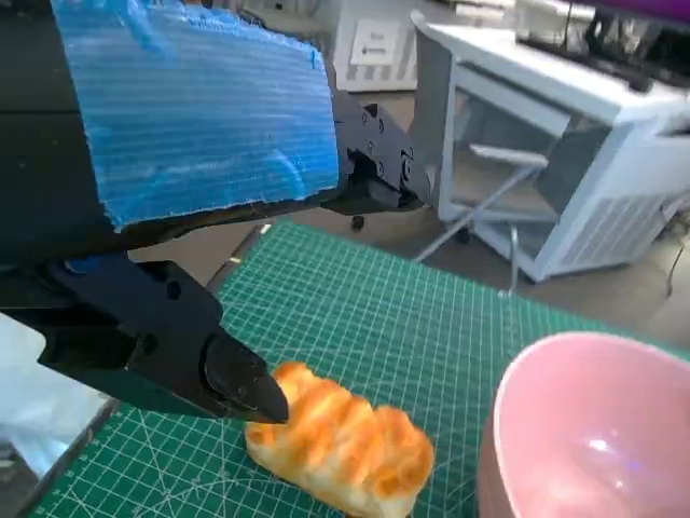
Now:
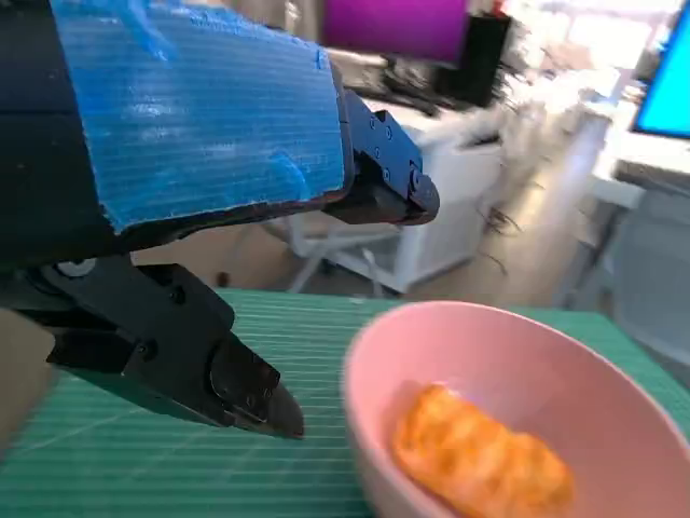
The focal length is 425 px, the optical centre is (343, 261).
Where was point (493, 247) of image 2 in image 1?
[663, 258]
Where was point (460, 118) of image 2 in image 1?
[672, 98]
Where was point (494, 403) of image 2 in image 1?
[648, 472]
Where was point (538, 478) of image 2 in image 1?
out of view
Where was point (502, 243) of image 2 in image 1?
[678, 257]
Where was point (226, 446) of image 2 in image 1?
hidden
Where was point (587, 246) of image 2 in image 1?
out of view
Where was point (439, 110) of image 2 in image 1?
[653, 85]
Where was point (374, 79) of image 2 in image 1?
[576, 36]
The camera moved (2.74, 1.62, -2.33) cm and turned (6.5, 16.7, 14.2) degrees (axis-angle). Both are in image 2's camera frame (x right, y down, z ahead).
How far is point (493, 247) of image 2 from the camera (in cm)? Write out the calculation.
In image 1: (663, 258)
Lens distortion: small
With the camera's turn undone = (663, 258) rotated by (-6.5, -16.7, -14.2) degrees = (497, 250)
Shift in x = 497 - 493 = 4 px, too small to triangulate
Estimated depth ≈ 215.9 cm
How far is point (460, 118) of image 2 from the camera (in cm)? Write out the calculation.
In image 1: (672, 98)
Lens distortion: small
With the camera's turn undone = (672, 98) rotated by (-6.5, -16.7, -14.2) degrees = (466, 121)
Shift in x = 466 - 460 = 6 px, too small to triangulate
Estimated depth ≈ 146.9 cm
